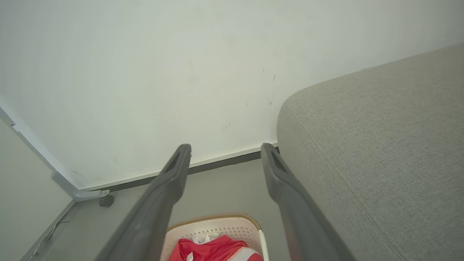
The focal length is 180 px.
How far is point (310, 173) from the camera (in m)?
0.333
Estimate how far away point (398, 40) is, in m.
0.582
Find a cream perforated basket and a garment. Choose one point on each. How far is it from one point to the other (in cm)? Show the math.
Cream perforated basket: pixel (236, 225), depth ≈ 48.4 cm
Garment: pixel (223, 249), depth ≈ 48.5 cm
Offset across the image ≈ 7.7 cm
Depth offset = 48.5 - 48.4 = 0.1 cm
Distance = √(offset across the image² + depth offset²) = √(7.7² + 0.1²) = 7.7 cm
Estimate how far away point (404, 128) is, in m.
0.249
